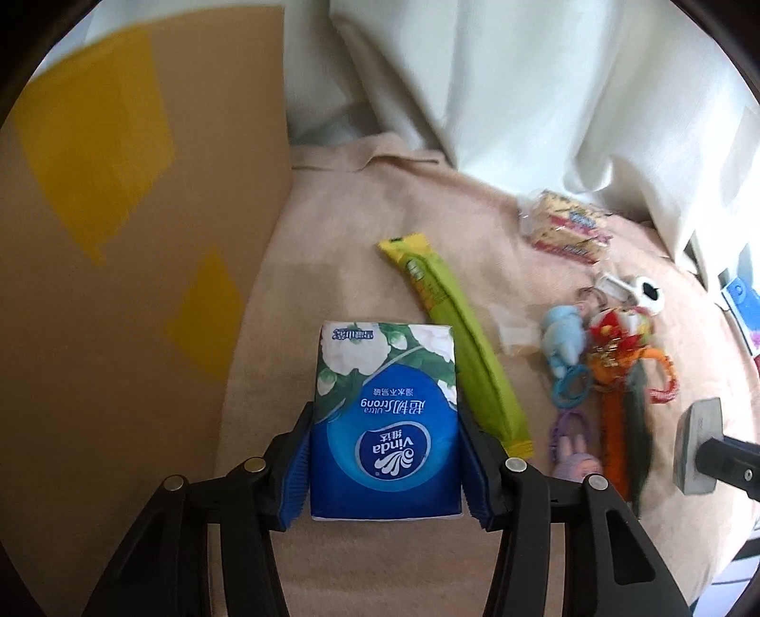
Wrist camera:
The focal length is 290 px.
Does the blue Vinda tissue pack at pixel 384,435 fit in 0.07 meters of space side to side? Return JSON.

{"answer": true}

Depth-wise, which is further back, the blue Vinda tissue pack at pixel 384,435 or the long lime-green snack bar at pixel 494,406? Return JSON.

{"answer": "long lime-green snack bar"}

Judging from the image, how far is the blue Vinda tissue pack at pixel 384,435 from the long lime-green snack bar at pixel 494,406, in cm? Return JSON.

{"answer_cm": 6.8}

